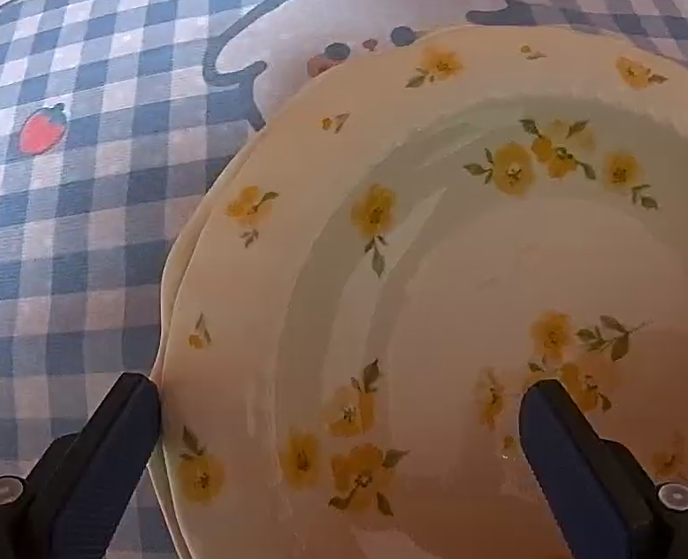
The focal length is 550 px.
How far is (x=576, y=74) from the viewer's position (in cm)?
13.3

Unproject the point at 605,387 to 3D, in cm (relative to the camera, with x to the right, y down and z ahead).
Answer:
(7.3, 3.1, 13.8)

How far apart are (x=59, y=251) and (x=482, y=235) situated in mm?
141

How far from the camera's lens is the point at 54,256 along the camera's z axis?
174 mm

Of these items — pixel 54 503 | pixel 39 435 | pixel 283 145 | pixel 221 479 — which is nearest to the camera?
pixel 54 503

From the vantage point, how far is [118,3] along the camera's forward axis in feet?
0.69

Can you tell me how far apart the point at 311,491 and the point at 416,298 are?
0.06m

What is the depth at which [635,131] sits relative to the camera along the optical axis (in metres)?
0.13

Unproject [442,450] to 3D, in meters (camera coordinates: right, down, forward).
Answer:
(0.025, 0.044, 0.134)

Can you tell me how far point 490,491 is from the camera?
129mm

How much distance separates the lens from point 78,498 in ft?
0.24

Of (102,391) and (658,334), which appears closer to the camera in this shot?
(658,334)

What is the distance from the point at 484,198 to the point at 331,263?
45mm

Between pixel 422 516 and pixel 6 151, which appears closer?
pixel 422 516

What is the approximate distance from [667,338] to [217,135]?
0.16 m

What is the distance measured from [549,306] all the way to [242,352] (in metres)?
0.08

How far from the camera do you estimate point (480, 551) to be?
12.0 cm

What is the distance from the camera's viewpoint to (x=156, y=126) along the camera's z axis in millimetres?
188

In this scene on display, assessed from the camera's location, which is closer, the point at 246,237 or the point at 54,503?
the point at 54,503

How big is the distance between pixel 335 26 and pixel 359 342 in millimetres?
132

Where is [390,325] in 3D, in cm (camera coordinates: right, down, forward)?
(1.2, 1.2, 13.8)

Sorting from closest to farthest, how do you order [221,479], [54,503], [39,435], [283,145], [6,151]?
[54,503] < [221,479] < [283,145] < [39,435] < [6,151]

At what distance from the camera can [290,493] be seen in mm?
114
